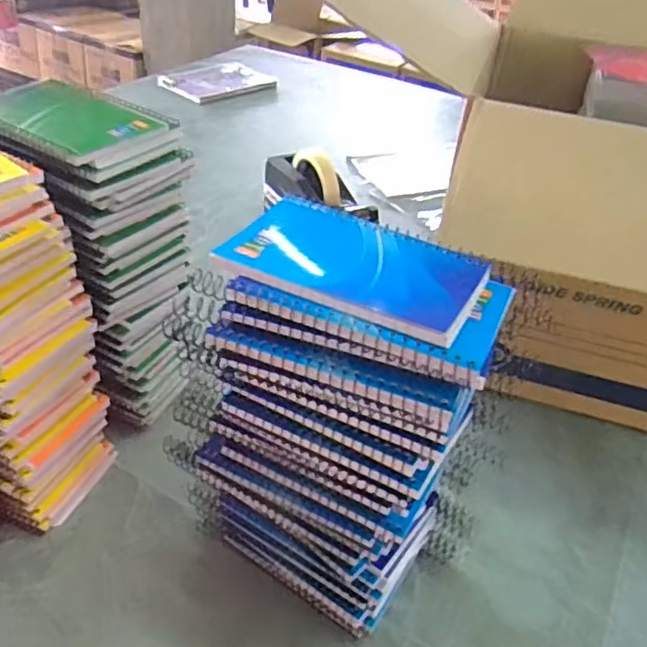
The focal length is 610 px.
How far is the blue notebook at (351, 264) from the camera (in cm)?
32.8
